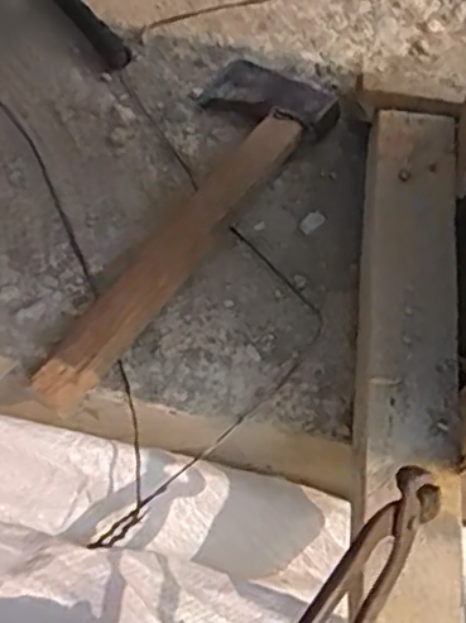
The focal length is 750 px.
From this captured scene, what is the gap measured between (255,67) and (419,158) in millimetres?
159

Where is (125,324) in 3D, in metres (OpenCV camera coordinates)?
(-0.069, 0.008, 0.481)

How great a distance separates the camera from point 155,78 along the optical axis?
608mm

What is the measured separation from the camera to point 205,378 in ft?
1.635

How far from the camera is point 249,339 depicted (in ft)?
1.678

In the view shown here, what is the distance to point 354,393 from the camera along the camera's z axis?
19.25 inches

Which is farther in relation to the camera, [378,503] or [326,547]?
[326,547]

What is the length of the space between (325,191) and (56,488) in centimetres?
28.9

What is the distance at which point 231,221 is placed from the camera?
1.796 ft

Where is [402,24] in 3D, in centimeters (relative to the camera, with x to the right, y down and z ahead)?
(14.5, -24.6, 63.1)

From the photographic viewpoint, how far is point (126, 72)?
0.609 meters

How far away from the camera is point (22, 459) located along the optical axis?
47.5cm

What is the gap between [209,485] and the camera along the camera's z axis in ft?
1.647

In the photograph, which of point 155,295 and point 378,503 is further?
point 155,295

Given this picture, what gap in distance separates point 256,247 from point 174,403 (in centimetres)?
13.2

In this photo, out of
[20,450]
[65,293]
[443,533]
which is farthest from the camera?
[65,293]

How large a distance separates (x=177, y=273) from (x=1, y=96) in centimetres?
23.0

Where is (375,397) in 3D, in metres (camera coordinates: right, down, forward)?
(0.086, 0.052, 0.454)

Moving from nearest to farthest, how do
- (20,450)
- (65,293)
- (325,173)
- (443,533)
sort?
(443,533), (20,450), (65,293), (325,173)

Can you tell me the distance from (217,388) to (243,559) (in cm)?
12.1

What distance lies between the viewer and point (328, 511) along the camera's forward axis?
0.529m

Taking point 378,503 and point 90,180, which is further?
point 90,180

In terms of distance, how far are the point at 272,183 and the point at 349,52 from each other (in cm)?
14.4
